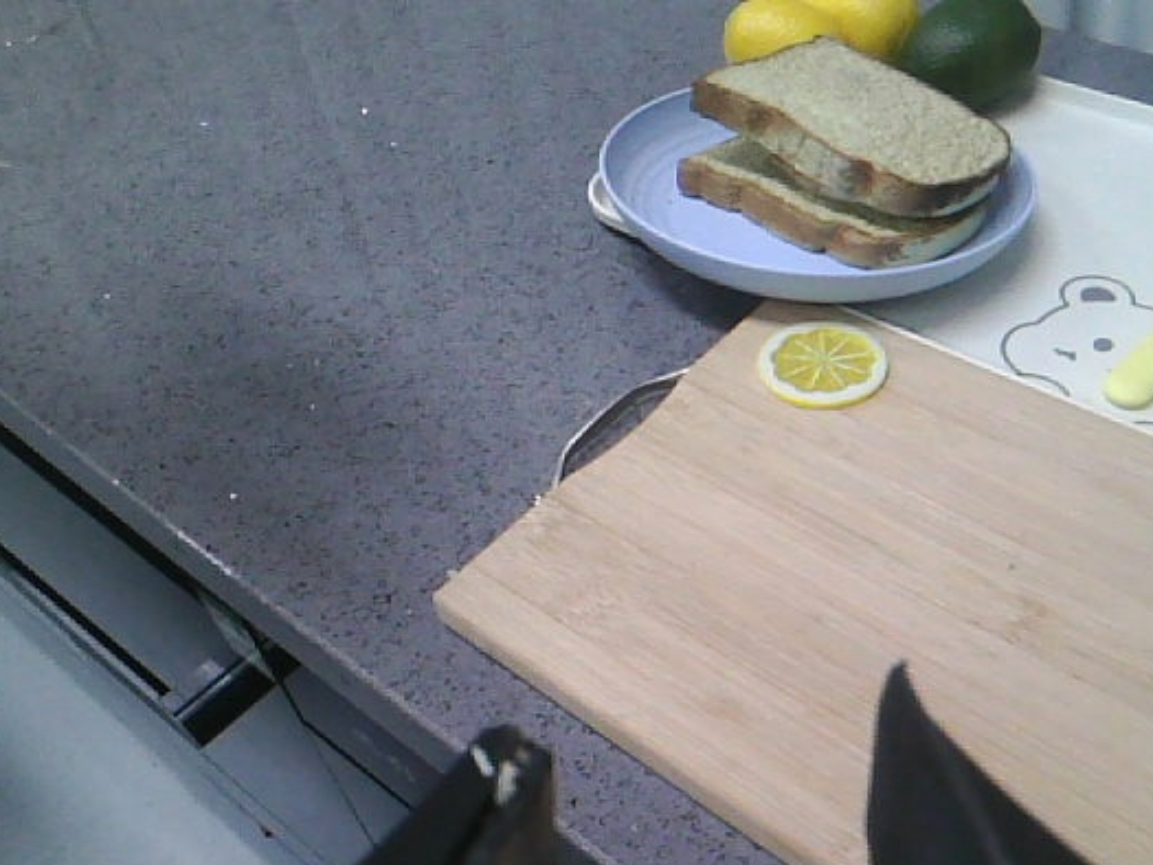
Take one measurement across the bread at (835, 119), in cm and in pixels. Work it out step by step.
Physical size ≈ 14.8 cm
Opposite edges: (727, 66), (985, 194)
Size in the image = √((985 - 727)² + (194 - 66)²) = 288 px
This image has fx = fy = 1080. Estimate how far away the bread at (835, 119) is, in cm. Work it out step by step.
Depth = focal length · physical size / size in the image = 1080 · 14.8 / 288 = 55.5 cm
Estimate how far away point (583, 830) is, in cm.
36.2
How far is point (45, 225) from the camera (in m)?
0.631
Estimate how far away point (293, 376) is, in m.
0.527
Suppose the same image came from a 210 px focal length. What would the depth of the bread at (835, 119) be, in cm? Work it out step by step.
Depth = focal length · physical size / size in the image = 210 · 14.8 / 288 = 10.8 cm
